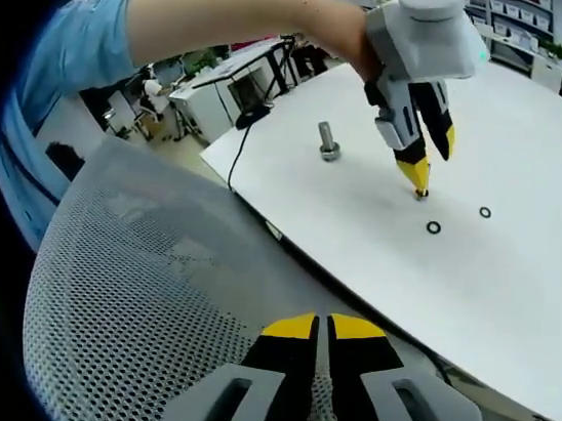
point <396, 73> camera range = 11.4 centimetres
point <364, 239> → point <396, 73> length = 19.7 centimetres
straight-line distance point <463, 320> to point <358, 56> = 27.3 centimetres
point <216, 89> camera range = 197.8 centimetres
less depth (point <430, 343> vs point <364, 239>) = Point <430, 343>
